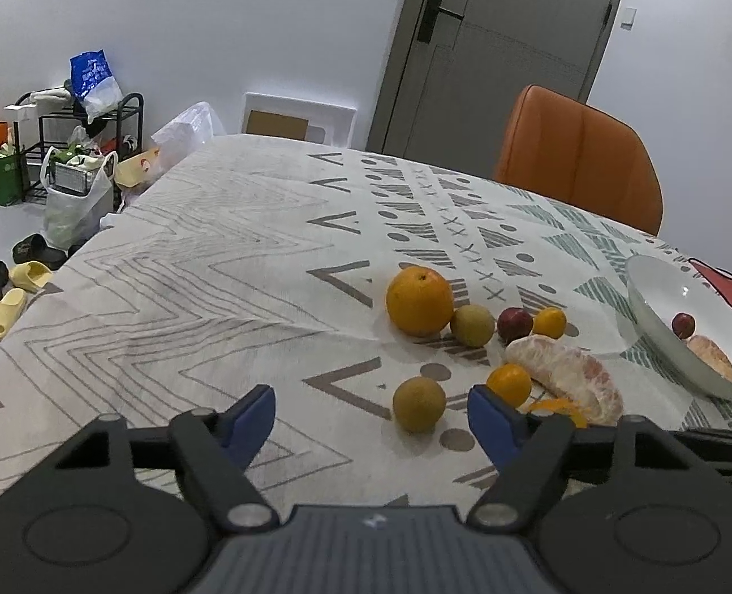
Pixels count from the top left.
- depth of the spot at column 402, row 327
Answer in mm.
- I'd say 250 millimetres.
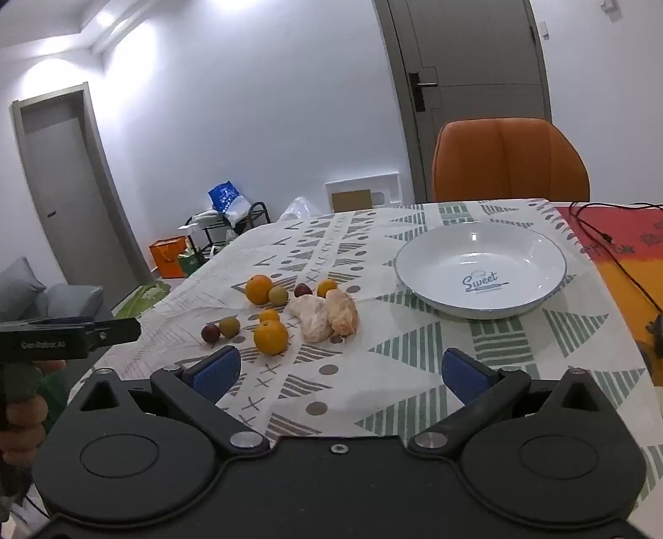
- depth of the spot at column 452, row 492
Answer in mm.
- I'd say 40 millimetres.
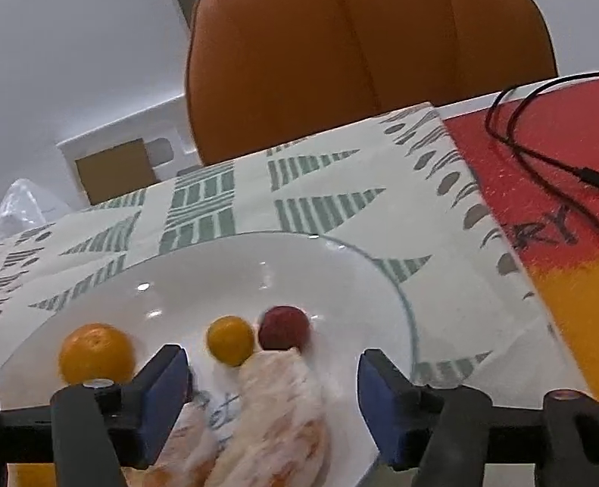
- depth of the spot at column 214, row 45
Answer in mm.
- I'd say 662 millimetres.
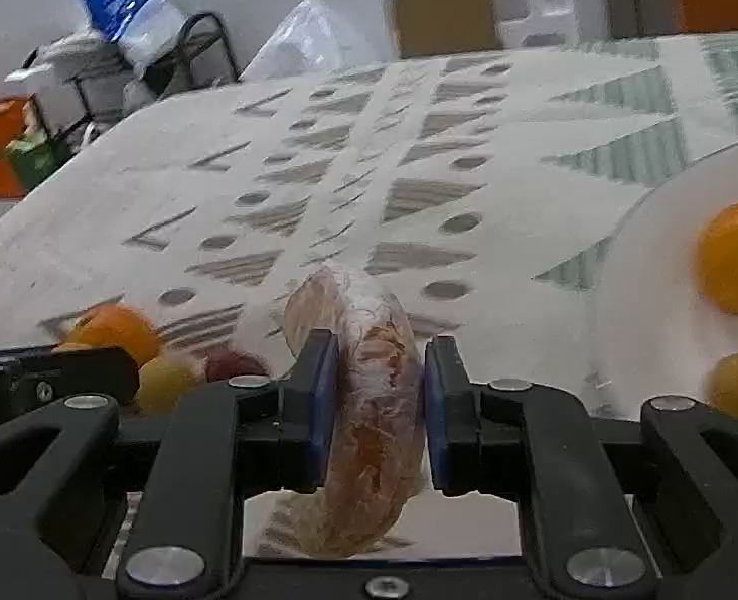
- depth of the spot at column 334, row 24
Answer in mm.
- I'd say 1672 millimetres.
